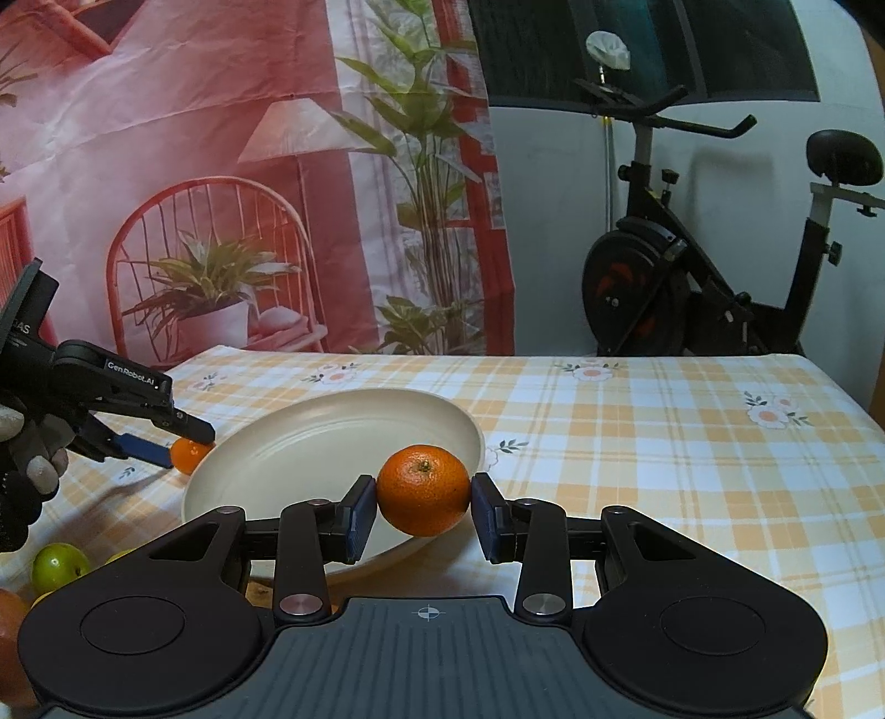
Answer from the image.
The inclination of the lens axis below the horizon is 21°.
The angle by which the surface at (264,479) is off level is 4°.
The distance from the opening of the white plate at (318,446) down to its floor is 0.021m.
